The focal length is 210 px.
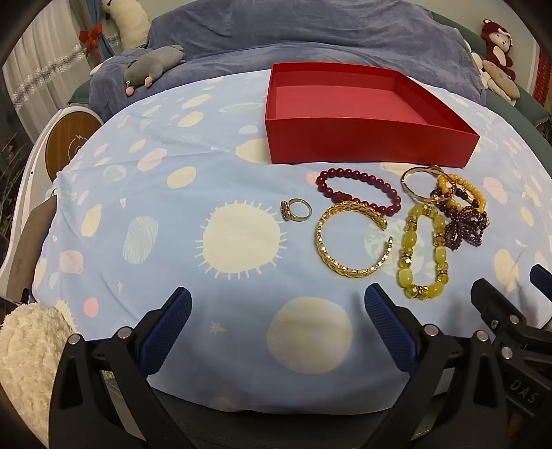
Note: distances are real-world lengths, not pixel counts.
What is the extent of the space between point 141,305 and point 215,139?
0.20 meters

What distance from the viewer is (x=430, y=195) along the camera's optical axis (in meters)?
0.16

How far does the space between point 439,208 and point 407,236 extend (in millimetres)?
58

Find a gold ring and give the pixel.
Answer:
(297,209)

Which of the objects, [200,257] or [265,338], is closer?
[265,338]

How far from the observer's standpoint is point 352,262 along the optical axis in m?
0.14

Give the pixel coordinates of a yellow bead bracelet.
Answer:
[423,252]

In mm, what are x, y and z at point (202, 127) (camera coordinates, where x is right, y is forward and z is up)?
(-104, 265, 136)

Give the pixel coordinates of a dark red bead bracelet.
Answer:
(359, 195)

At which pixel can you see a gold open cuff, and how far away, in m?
[348,242], 0.145 m

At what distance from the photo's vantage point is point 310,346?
0.11 metres

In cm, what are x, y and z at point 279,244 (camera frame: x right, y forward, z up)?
(0.3, 15.0, -1.4)

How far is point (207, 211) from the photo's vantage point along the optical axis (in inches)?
6.85

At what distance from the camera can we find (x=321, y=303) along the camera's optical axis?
0.12m

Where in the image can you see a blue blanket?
(311, 38)

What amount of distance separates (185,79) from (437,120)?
1.00m

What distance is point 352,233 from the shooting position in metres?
0.15

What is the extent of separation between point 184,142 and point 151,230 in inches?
5.50

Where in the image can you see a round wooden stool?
[67, 138]

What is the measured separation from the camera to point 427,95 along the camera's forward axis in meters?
0.21

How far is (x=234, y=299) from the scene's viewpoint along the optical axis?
0.13 m

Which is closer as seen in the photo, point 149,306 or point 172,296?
point 172,296

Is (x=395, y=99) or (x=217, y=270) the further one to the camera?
(x=395, y=99)
